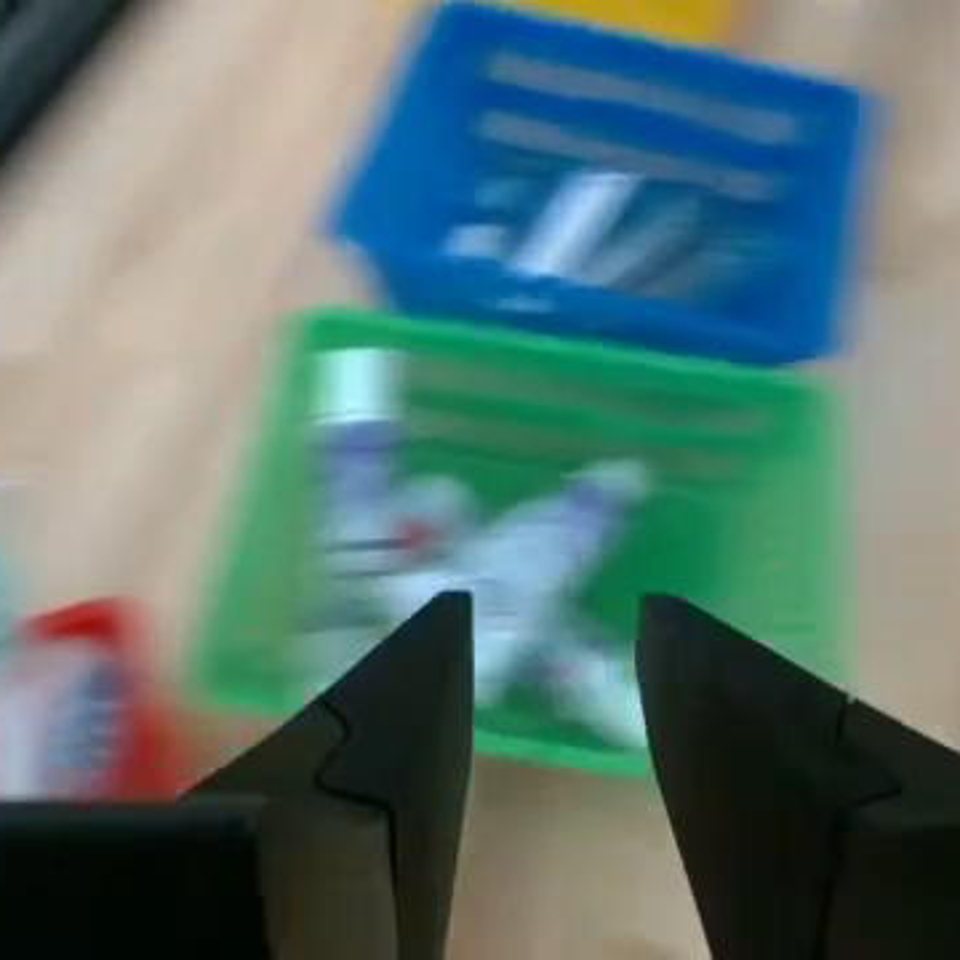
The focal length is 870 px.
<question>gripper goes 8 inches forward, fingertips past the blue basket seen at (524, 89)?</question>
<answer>No</answer>
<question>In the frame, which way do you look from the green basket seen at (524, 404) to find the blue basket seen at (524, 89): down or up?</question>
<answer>up</answer>
